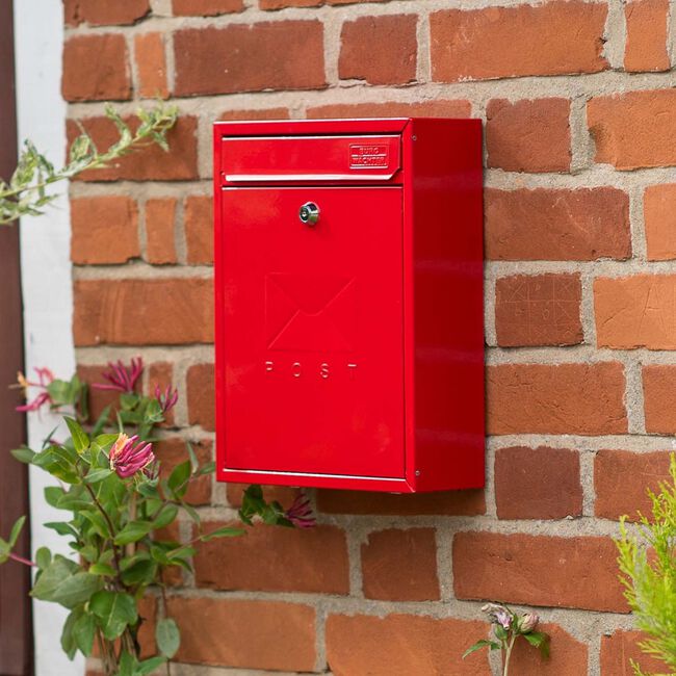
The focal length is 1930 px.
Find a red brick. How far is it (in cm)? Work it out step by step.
Location: (538, 570)
Edges: (455, 562), (619, 582)
Span in pixels = sqrt((619 - 455)^2 + (582 - 562)^2) = 165 px
Physical span: about 14.8 cm
Distance from the camera = focal length * physical span / span in pixels = 1930 * 14.8 / 165 = 173.1 cm
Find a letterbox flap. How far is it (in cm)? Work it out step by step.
Location: (309, 157)
Edges: (222, 159), (398, 157)
Span in pixels = sqrt((398 - 222)^2 + (159 - 157)^2) = 176 px
Physical span: about 15.3 cm
Distance from the camera = focal length * physical span / span in pixels = 1930 * 15.3 / 176 = 167.8 cm
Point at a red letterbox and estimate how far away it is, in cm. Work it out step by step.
Location: (348, 303)
Edges: (342, 122), (358, 487)
Span in pixels = sqrt((358 - 342)^2 + (487 - 122)^2) = 365 px
Physical span: about 31.6 cm
Distance from the camera = focal length * physical span / span in pixels = 1930 * 31.6 / 365 = 167.1 cm
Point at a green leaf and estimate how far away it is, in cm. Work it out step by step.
Location: (113, 612)
Edges: (102, 590), (123, 631)
Span in pixels = sqrt((123 - 102)^2 + (631 - 590)^2) = 46 px
Physical span: about 4.2 cm
Distance from the camera = focal length * physical span / span in pixels = 1930 * 4.2 / 46 = 176.2 cm
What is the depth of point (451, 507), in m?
1.75
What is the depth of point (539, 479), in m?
1.72
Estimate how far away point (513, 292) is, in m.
1.72
